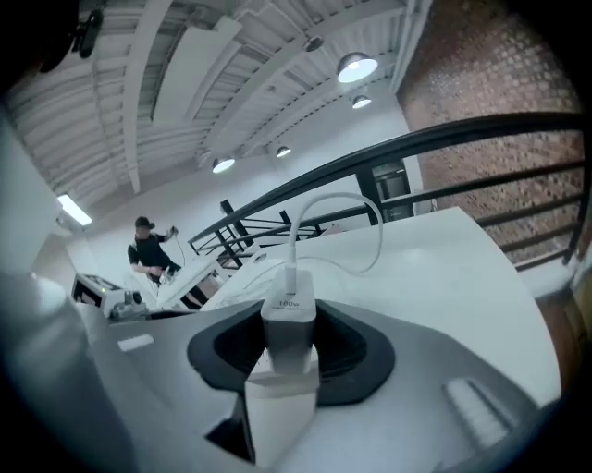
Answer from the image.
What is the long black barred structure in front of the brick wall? A metal railing
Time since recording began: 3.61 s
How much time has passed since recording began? 3.61 s
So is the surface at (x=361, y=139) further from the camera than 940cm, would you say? No
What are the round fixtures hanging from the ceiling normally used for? They are used to light up the room.
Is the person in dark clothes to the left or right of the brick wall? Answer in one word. Left
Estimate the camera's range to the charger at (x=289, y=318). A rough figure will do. Maybe 8cm.
